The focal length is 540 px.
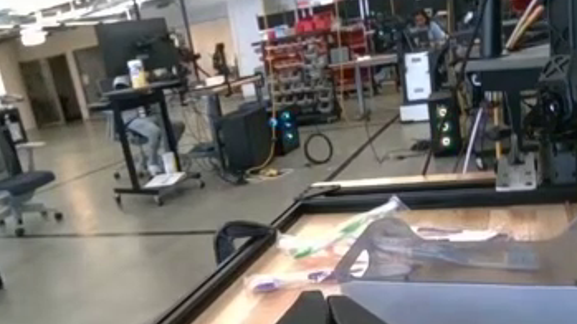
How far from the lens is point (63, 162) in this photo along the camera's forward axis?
480.2 cm

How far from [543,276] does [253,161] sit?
144.39 inches

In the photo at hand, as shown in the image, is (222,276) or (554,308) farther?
(222,276)

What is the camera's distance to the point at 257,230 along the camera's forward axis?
0.73 m

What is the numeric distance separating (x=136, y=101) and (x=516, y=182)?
344.7 centimetres

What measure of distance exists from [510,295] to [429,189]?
48.5 cm

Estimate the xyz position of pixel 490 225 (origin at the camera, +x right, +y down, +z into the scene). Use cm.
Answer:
(24.8, 7.9, 65.9)

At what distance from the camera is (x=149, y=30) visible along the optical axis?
3.91 metres

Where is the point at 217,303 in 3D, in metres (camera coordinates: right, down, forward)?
(-0.078, 0.155, 0.573)

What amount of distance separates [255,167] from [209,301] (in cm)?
363.5

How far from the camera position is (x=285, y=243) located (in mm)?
695

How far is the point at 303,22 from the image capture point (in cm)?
506.9

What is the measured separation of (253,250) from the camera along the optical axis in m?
0.68

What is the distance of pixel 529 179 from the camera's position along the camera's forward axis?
0.71 metres

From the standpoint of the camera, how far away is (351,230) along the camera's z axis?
0.70 m

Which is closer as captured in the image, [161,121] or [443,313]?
[443,313]

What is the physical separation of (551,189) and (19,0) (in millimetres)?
5259

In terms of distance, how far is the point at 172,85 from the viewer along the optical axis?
3912 mm

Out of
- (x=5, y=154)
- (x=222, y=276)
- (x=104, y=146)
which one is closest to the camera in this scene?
(x=222, y=276)

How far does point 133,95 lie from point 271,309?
348.0 centimetres

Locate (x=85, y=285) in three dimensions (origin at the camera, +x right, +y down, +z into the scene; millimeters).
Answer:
(-1056, 638, 2695)

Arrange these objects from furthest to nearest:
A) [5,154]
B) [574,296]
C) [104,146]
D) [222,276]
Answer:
[104,146]
[5,154]
[222,276]
[574,296]

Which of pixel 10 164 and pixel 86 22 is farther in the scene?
pixel 86 22
